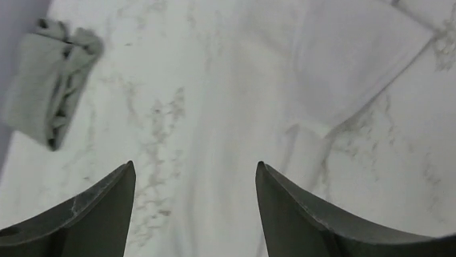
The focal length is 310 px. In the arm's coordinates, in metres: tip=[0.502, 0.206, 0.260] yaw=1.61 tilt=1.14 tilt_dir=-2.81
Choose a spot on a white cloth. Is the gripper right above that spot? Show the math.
White cloth: at (310, 30)
Going straight down, the gripper lands at: (311, 180)
Error right in the picture: about 0.014 m
Error up in the picture: about 0.178 m
Picture right, in the arm's axes = (cos(yaw), sin(yaw)) = (cos(1.61), sin(1.61)) = (-0.039, 0.999)
Picture up, in the arm's axes = (-sin(yaw), cos(yaw)) = (-0.999, -0.039)
Move = error right * picture right + error up * picture up = 0.014 * (-0.039, 0.999) + 0.178 * (-0.999, -0.039) = (-0.178, 0.007) m
New position = tip + move = (0.502, 0.206) + (-0.178, 0.007) = (0.324, 0.213) m
Length of the move = sqrt((-0.178)^2 + 0.007^2) = 0.178 m
Lined up (within 0.02 m)? 0.178 >= 0.02, so no
